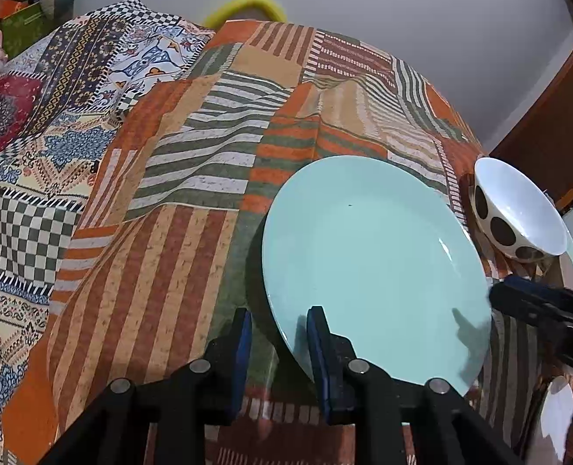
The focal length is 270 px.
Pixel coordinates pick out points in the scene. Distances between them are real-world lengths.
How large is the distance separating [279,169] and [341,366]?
14.0 centimetres

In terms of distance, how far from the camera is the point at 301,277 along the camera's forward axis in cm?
13.1

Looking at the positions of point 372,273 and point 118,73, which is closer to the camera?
point 372,273

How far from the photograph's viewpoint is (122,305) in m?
0.140

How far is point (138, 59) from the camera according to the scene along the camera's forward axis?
396mm

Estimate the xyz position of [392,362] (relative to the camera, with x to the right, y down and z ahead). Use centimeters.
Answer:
(5.9, 7.1, 12.7)

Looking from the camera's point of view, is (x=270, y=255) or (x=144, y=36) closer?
(x=270, y=255)

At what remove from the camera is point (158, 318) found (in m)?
0.137

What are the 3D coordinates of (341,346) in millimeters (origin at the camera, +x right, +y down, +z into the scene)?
(20, 40, 88)

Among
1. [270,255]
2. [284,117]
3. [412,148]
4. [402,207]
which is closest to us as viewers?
[270,255]

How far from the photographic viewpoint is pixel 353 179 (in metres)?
0.171

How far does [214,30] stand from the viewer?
51.4 centimetres

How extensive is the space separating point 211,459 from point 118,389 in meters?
0.068

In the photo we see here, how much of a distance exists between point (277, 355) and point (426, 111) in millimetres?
550

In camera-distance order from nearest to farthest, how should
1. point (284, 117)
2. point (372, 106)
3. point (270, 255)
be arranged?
point (270, 255) → point (284, 117) → point (372, 106)

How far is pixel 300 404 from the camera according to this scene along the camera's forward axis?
10.7 centimetres

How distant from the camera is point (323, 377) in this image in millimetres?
73

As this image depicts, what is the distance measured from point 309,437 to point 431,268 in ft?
0.444

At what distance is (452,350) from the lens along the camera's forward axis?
0.454 ft

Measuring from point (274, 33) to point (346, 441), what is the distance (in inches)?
25.55

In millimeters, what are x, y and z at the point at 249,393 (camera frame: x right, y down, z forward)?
(-17, 74, 106)

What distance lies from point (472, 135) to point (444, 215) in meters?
0.616

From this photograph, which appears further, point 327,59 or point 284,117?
point 327,59
